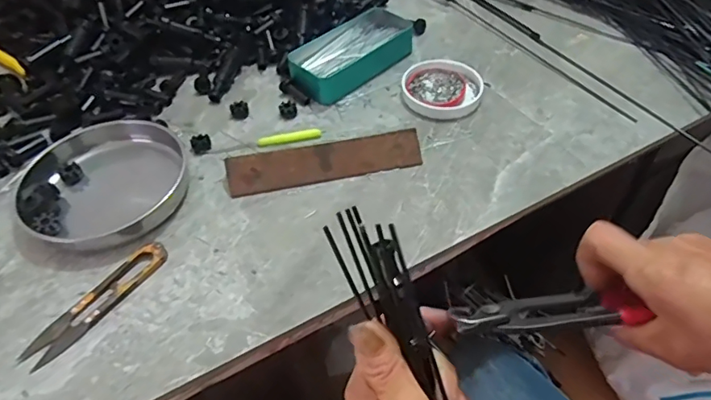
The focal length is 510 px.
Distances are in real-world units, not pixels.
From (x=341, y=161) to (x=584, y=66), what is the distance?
1.094 ft

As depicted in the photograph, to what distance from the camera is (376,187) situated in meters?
0.48

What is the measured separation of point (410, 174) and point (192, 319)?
229mm

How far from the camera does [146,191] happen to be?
524 mm

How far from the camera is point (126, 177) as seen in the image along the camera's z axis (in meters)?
0.53

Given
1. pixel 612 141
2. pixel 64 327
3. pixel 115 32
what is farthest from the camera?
pixel 115 32

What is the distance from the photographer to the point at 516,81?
1.900 ft

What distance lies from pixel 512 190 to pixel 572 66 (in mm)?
225

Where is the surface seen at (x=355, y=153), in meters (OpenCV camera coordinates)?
(0.001, -0.045, 0.493)

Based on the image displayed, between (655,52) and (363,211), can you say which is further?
(655,52)

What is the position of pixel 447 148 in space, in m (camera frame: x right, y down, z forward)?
(0.094, -0.053, 0.514)

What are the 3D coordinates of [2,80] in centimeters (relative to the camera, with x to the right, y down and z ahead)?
(-38.8, -13.4, 60.4)

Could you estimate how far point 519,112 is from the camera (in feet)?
1.79

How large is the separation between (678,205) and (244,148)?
0.72m

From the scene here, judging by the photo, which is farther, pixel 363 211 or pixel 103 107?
pixel 103 107

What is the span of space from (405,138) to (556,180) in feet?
0.50

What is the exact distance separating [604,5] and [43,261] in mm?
704

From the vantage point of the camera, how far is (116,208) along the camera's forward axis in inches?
20.09

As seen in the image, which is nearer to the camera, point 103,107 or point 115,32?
point 103,107

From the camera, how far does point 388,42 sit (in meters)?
0.60

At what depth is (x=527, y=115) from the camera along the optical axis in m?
0.54

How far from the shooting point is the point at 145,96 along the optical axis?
0.58 meters

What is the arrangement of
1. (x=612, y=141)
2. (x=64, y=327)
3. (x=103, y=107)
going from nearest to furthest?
(x=64, y=327)
(x=612, y=141)
(x=103, y=107)
